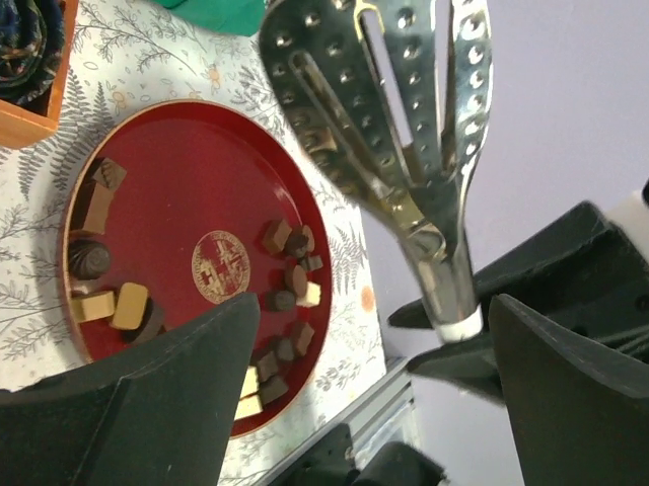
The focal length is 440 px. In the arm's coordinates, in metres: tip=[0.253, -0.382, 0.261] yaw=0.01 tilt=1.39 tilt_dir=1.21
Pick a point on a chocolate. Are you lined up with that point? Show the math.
Chocolate: at (89, 258)
Where the gripper would land, going straight down: (2, 332)
Error right in the picture: about 0.030 m
Error up in the picture: about 0.051 m
Picture right, in the arm's axes = (cos(yaw), sin(yaw)) = (cos(0.01), sin(0.01)) = (1.000, 0.010)
Picture up, in the arm's axes = (-sin(yaw), cos(yaw)) = (-0.010, 1.000)
Move = error right * picture right + error up * picture up = 0.030 * (1.000, 0.010) + 0.051 * (-0.010, 1.000) = (0.029, 0.051) m
Target = tip + move = (0.253, -0.382) + (0.029, 0.051) = (0.282, -0.331) m
Length of the move = sqrt(0.029^2 + 0.051^2) = 0.059 m
Lined up (within 0.02 m)? 0.059 >= 0.02, so no
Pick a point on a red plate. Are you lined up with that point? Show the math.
Red plate: at (215, 182)
Where the gripper would land, going straight down: (2, 332)
Error right in the picture: about 0.139 m
Error up in the picture: about 0.155 m
Picture right, in the arm's axes = (cos(yaw), sin(yaw)) = (cos(0.01), sin(0.01)) = (1.000, 0.010)
Picture up, in the arm's axes = (-sin(yaw), cos(yaw)) = (-0.010, 1.000)
Move = error right * picture right + error up * picture up = 0.139 * (1.000, 0.010) + 0.155 * (-0.010, 1.000) = (0.137, 0.156) m
Target = tip + move = (0.253, -0.382) + (0.137, 0.156) = (0.390, -0.226) m
Length of the move = sqrt(0.137^2 + 0.156^2) = 0.208 m
Lined up (within 0.02 m)? 0.208 >= 0.02, so no
